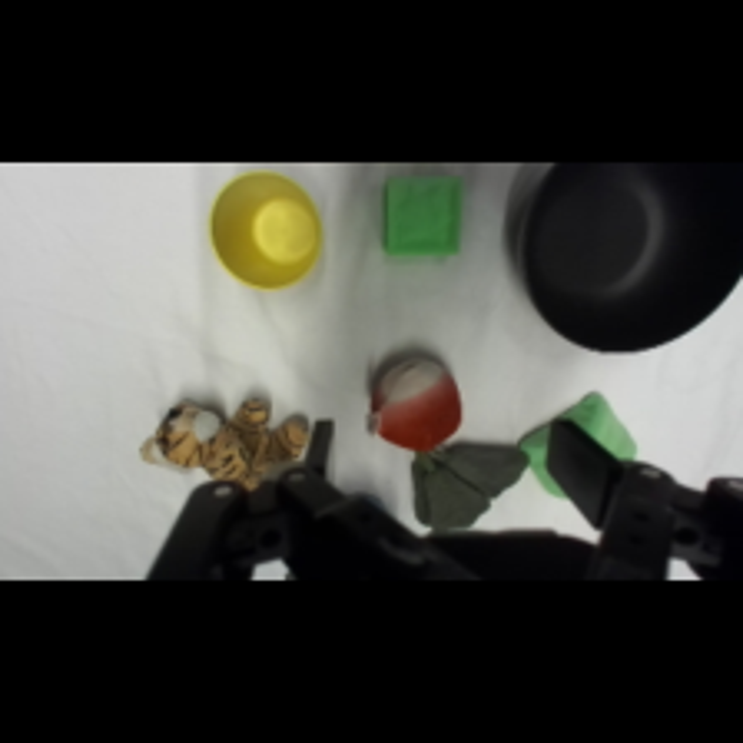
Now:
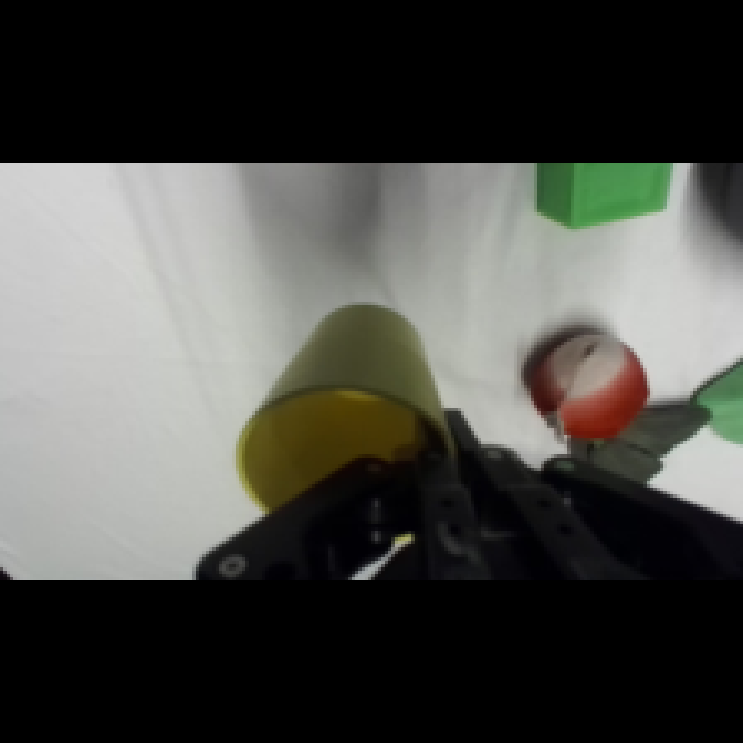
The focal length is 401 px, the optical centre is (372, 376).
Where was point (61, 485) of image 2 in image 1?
out of view
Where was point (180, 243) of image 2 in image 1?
[93, 209]
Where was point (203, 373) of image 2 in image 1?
[86, 327]
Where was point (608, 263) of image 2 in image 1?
[441, 304]
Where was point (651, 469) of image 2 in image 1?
[479, 506]
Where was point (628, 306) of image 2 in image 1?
[459, 346]
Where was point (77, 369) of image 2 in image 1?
out of view
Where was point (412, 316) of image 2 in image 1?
[278, 315]
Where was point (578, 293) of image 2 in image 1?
[418, 325]
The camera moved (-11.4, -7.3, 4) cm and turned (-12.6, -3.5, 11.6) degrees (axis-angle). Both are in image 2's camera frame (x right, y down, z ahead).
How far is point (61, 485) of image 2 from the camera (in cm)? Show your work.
Same point in image 1: out of view, so can't triangulate
Depth ~ 39.3 cm
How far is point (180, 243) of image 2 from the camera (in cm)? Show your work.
Same point in image 1: (93, 209)
Lens distortion: small
Corrected for the turn = (93, 209) rotated by (12.6, 3.5, -11.6) degrees = (63, 169)
Parallax in x = 63 - 180 = -117 px
Pixels from centre = 63 - 372 = -309 px
Depth = (focal length * move right - pixels from centre * move ahead) / parallax = (401 * (-11.4) - (-309) * 4) / (-117) = (-4571.4 - (-1236)) / (-117) = -3335.4 / (-117) = 28.5 cm
